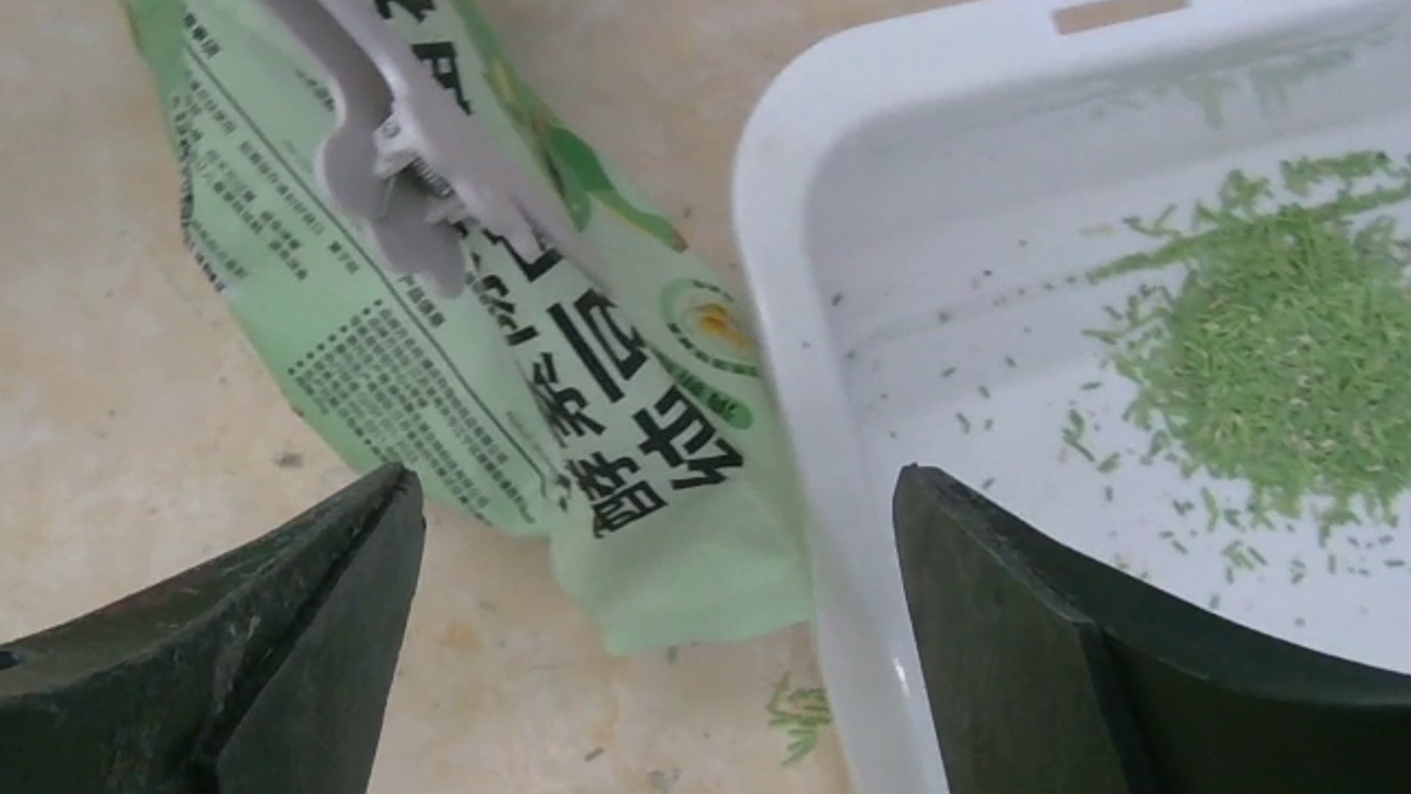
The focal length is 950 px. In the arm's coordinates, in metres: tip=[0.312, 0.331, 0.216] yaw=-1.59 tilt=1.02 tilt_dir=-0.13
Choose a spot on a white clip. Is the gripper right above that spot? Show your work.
White clip: pixel (414, 172)
Where the gripper would land: (607, 489)
Error right in the image ~ -0.043 m
Error up in the image ~ 0.060 m
Image right, in the arm's axes = (cos(yaw), sin(yaw)) = (cos(-1.59), sin(-1.59)) = (-0.019, -1.000)
Image up, in the arm's axes = (-sin(yaw), cos(yaw)) = (1.000, -0.019)
Move = error right * image right + error up * image up = -0.043 * (-0.019, -1.000) + 0.060 * (1.000, -0.019) = (0.061, 0.042) m
New position = tip + move = (0.312, 0.331) + (0.061, 0.042) = (0.373, 0.373) m
Distance to move = sqrt(0.061**2 + 0.042**2) = 0.074 m
Lined up (within 0.02 m)? 0.074 >= 0.02, so no
